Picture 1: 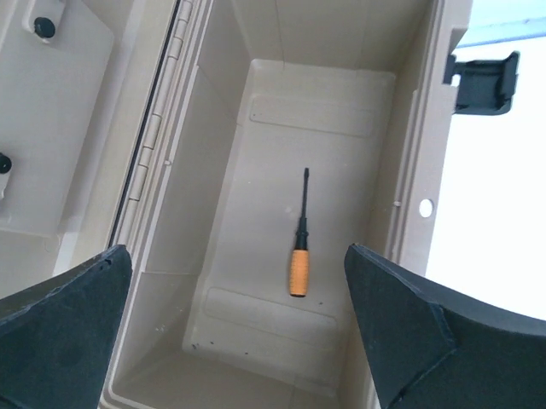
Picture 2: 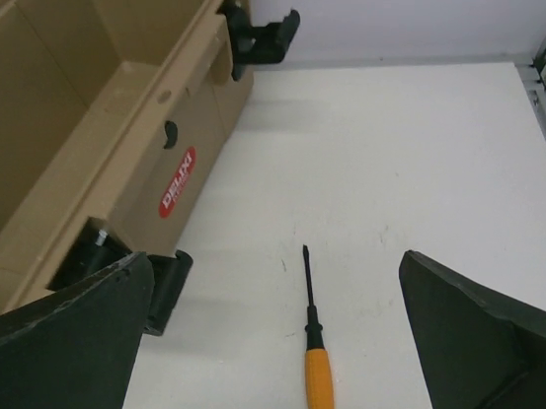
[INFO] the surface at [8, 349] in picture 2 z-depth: 72 mm
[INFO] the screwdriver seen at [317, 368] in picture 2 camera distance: 344 mm
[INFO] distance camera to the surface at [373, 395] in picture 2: 346 mm
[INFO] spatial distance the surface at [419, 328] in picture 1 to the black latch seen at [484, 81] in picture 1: 321 mm
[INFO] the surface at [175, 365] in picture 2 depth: 376 mm
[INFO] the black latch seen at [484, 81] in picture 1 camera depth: 339 mm
